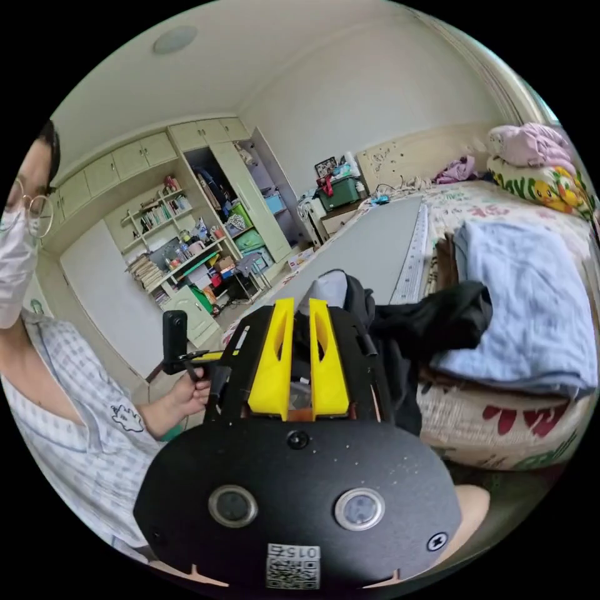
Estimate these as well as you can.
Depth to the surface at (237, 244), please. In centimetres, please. 271 centimetres
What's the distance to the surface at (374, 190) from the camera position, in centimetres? 208 centimetres
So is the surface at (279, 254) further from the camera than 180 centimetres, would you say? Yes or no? yes
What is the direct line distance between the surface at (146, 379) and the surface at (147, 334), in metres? 0.82 metres
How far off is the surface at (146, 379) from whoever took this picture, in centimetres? 221 centimetres
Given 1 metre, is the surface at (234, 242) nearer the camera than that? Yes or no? no
